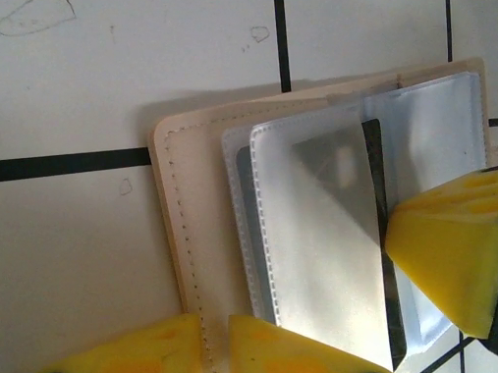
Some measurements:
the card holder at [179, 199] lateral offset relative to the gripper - Left by 8 mm
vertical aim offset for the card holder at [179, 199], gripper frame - Up by 30 mm
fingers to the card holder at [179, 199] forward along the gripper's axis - 12 mm
